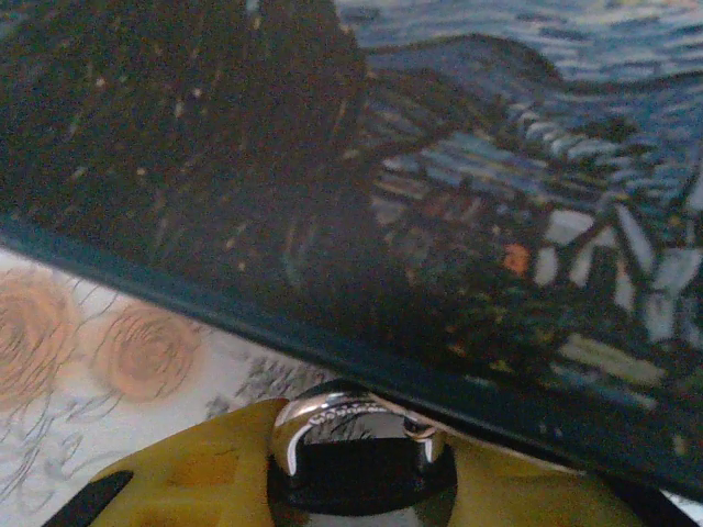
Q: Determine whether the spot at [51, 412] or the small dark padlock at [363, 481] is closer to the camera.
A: the small dark padlock at [363, 481]
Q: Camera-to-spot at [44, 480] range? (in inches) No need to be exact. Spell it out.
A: four inches
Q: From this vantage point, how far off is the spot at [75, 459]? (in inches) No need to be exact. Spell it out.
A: four inches
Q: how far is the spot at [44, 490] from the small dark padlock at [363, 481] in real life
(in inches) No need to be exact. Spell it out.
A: four inches
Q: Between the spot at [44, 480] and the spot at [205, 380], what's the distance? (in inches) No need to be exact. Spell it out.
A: two inches
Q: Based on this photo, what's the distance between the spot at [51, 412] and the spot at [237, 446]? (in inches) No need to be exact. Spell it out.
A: three inches
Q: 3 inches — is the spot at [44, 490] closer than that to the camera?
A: no
